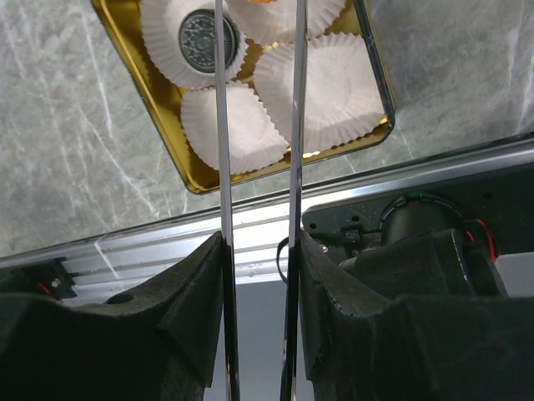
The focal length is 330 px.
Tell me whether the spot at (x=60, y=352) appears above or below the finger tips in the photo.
below
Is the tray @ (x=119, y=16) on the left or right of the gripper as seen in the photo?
left
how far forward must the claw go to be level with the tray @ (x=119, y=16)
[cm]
17.6 cm
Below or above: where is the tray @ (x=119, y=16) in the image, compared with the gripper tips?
above
